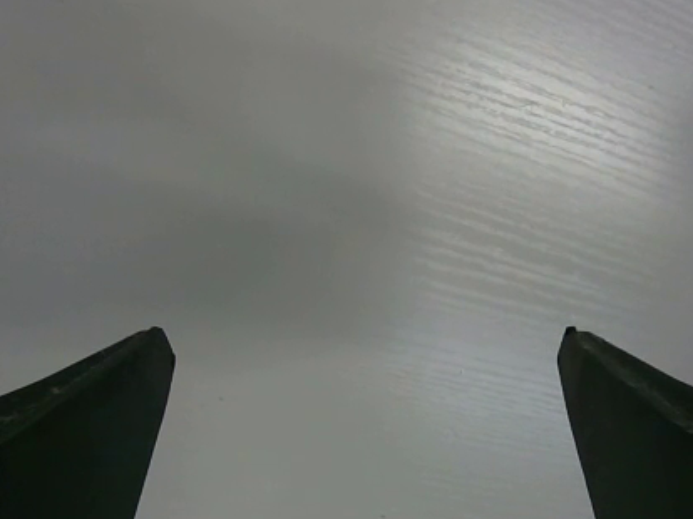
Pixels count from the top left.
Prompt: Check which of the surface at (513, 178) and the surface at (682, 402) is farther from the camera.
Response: The more distant is the surface at (513, 178).

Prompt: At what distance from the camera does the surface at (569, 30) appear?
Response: About 211mm from the camera.

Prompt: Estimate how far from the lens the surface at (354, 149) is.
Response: I'd say 221mm.

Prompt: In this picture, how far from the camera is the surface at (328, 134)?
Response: It's 219mm away.

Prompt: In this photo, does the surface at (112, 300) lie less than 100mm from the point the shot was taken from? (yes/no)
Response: No.

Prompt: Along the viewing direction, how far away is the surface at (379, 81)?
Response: Close to 214mm.

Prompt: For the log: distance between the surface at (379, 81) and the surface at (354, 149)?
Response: Close to 24mm.

